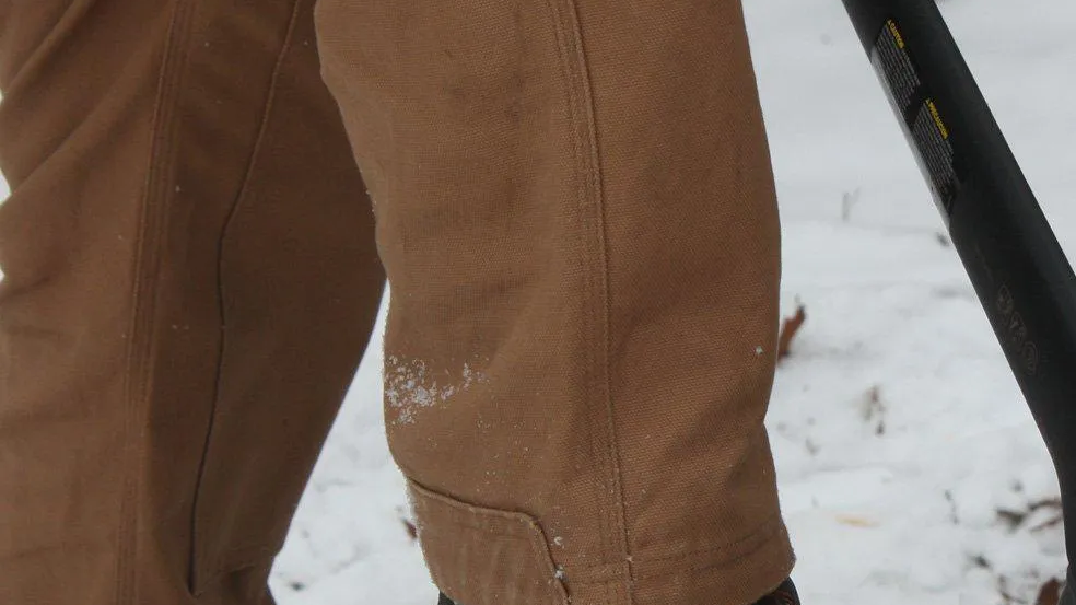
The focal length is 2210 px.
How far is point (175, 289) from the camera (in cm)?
115.9
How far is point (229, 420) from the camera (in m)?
1.205
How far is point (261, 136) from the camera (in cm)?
116.6
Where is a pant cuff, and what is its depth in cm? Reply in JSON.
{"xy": [593, 600], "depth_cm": 100.9}
